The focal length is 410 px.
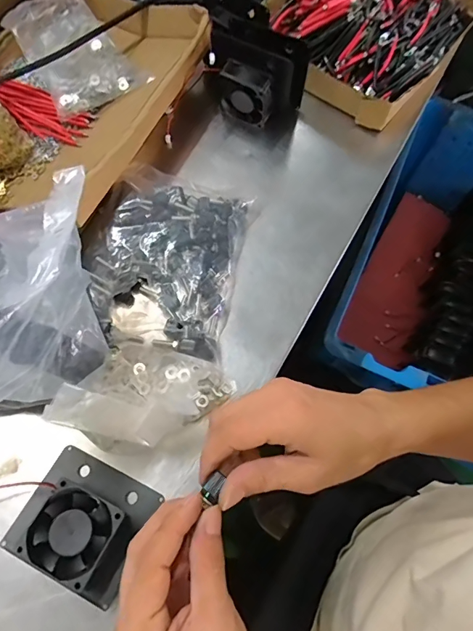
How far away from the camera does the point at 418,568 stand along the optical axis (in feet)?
1.173

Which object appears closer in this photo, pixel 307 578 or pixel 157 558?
pixel 157 558

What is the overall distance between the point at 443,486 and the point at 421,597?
18.4 cm

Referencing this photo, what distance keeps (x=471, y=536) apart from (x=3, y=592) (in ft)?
1.302

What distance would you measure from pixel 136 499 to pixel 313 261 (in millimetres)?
288

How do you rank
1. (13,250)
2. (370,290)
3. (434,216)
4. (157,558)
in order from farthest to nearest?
(434,216) → (370,290) → (13,250) → (157,558)

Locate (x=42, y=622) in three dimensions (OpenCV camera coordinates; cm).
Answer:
(-15.7, 24.8, 31.8)

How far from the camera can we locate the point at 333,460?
256 mm

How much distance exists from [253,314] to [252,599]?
16.50 inches

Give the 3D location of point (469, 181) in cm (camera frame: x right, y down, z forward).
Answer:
(49.1, -28.1, 87.8)

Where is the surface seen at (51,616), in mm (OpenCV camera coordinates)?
(-151, 246, 322)

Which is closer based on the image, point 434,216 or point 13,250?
point 13,250

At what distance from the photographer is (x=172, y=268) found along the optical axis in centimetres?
41.1

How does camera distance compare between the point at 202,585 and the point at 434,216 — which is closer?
the point at 202,585

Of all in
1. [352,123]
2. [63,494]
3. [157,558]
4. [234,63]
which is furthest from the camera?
[352,123]

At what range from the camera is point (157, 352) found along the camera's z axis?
0.379m

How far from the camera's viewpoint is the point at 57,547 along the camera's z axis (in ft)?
0.964

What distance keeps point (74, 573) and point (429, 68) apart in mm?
645

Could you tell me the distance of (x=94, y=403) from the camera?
1.003 ft

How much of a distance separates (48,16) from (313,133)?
343mm

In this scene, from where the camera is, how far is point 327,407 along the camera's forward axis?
25.6 centimetres

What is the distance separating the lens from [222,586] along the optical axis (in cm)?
23.1

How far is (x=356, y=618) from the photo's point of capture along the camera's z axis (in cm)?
37.6
